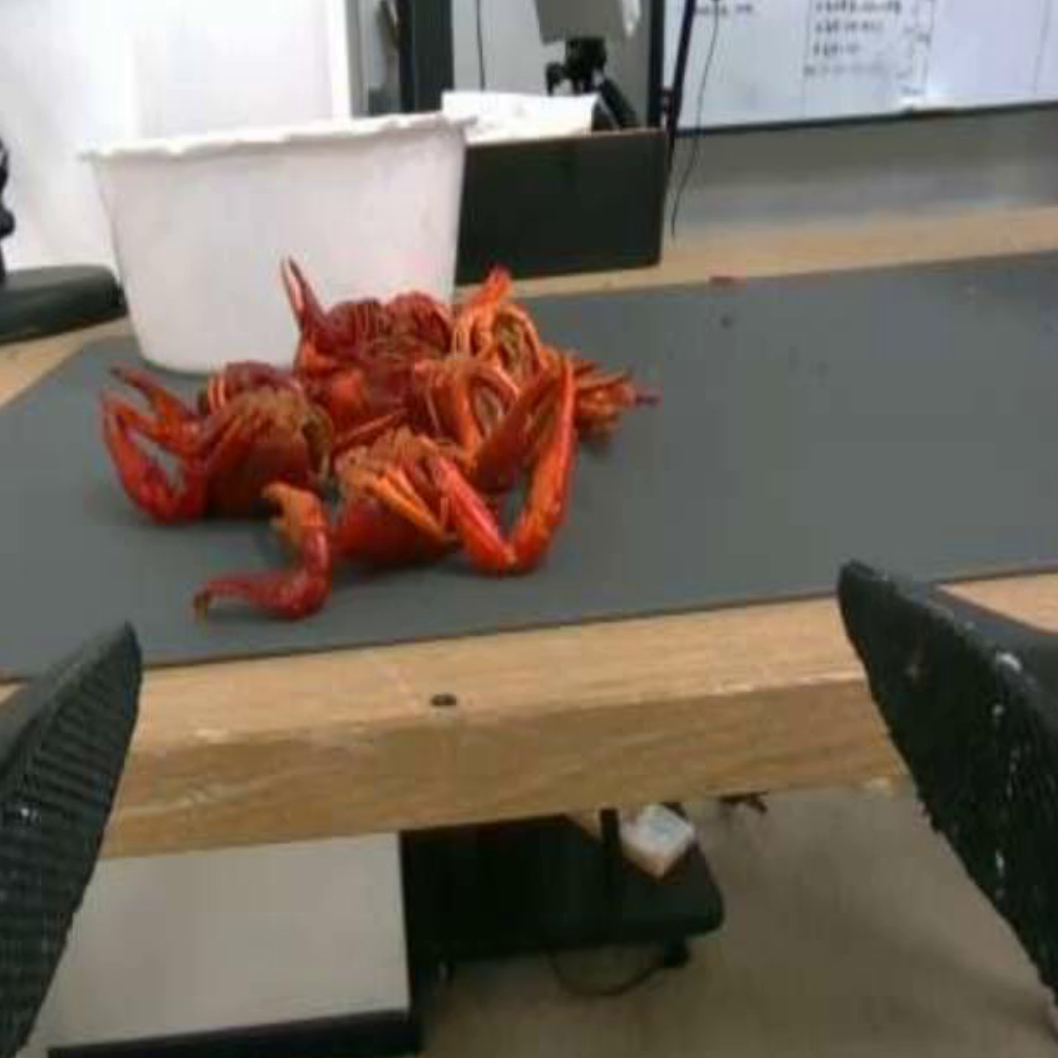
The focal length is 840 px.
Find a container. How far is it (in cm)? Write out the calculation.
Location: (355, 199)
Edges: (118, 261), (457, 228)
Span in pixels = √((457 − 118)² + (261 − 228)²) = 341 px
True span ≈ 18.3 cm
Distance from the camera = focal length × true span / span in pixels = 840 × 18.3 / 341 = 45.1 cm
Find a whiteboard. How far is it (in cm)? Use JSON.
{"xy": [849, 14], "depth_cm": 232.7}
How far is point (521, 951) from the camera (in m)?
1.114
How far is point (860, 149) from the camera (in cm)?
273.0
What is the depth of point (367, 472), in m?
0.226
